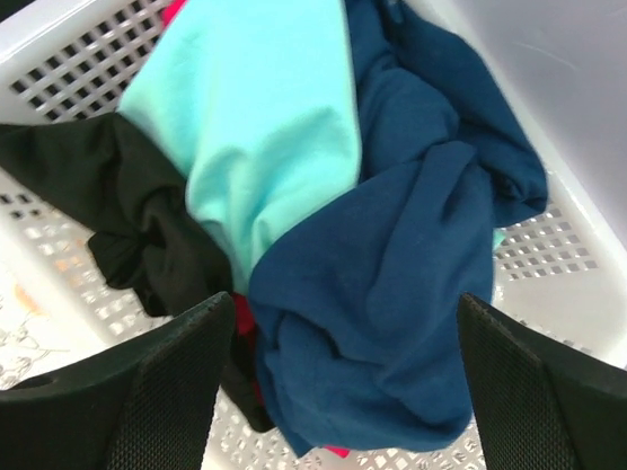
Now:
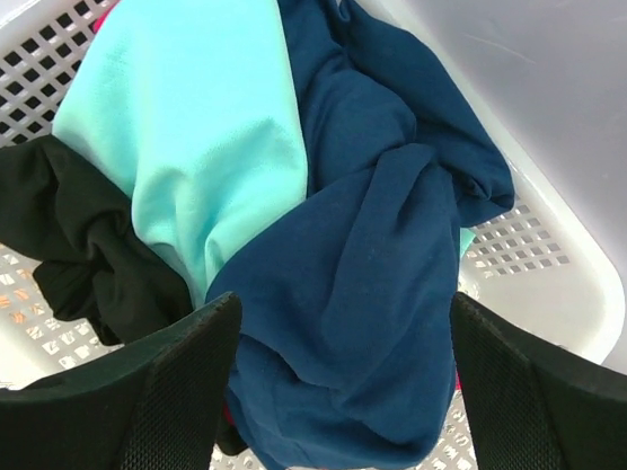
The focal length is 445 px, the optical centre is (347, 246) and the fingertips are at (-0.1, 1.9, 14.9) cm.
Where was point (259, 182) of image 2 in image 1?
[313, 167]
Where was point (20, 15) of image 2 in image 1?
out of view
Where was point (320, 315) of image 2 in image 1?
[366, 295]
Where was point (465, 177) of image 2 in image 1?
[502, 177]
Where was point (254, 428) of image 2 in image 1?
[286, 406]
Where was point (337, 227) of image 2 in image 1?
[386, 213]
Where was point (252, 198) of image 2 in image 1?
[304, 182]
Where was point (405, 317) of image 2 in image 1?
[447, 301]
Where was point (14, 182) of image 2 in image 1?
[80, 154]
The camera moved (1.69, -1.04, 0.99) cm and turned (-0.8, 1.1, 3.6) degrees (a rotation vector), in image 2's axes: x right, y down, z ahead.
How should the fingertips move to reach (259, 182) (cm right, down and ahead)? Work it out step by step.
In image 1: (313, 167)
Lens distortion: small
Corrected for the turn = (313, 167) rotated by (0.8, -1.1, -3.6) degrees = (299, 163)
Parallax in x = 299 - 259 = 40 px
Pixels from centre = 299 - 347 = -48 px
Depth = (focal length * move right - pixels from centre * move ahead) / parallax = (445 * 1.69 - (-48) * 0.99) / 40 = (752.05 - (-47.52)) / 40 = 799.57 / 40 = 20.0 cm
Right of the camera = (x - centre x) * depth / focal length = (259 - 347) * 20.0 / 445 = -4.0 cm
Down from the camera = (y - centre y) * depth / focal length = (182 - 246) * 20.0 / 445 = -2.9 cm
From the fingertips = (right, down, depth) - fingertips = (-4.0, -2.9, 20.0) - (-0.1, 1.9, 14.9) = (-3.9, -4.8, 5.1) cm
Between the fingers? no
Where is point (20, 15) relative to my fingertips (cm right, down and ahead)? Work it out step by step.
In image 1: out of view, so can't triangulate
Depth ~ 20.2 cm
Right of the camera ~ -15.1 cm
Down from the camera ~ -10.6 cm
From the fingertips = (right, down, depth) - fingertips = (-15.1, -10.6, 20.2) - (-0.1, 1.9, 14.9) = (-15.0, -12.5, 5.3) cm
Between the fingers? no
